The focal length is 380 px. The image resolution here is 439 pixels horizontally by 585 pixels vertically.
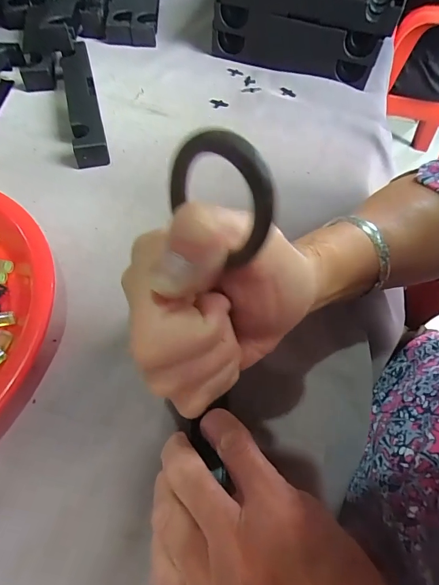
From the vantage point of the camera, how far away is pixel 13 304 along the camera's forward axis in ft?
0.890

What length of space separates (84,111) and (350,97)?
300 millimetres

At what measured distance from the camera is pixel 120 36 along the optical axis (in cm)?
47.0

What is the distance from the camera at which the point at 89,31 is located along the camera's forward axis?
47.7cm

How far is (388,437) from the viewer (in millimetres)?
280

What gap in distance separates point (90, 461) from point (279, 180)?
0.948 feet

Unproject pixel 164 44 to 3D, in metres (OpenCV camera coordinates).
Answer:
(-0.071, -0.320, 0.487)

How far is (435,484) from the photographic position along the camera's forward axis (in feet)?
0.727

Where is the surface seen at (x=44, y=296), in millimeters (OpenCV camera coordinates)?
(-129, 3, 279)

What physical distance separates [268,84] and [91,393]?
397mm

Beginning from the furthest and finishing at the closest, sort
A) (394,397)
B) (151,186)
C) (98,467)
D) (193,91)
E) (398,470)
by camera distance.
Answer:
1. (193,91)
2. (151,186)
3. (394,397)
4. (398,470)
5. (98,467)

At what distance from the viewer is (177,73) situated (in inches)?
17.88

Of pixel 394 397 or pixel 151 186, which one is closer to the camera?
pixel 394 397

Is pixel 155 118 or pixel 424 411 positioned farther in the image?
pixel 155 118

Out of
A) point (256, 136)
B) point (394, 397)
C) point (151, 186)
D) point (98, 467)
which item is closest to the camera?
point (98, 467)

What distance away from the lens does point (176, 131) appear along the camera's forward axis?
397 millimetres

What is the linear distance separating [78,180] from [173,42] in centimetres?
27.4

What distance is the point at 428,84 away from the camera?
0.802 m

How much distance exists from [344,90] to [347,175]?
137 mm

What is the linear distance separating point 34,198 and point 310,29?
0.356 meters

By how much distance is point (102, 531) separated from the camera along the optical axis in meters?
0.203

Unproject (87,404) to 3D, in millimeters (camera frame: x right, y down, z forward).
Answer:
(-83, 71, 238)

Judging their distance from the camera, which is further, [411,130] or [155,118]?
[411,130]
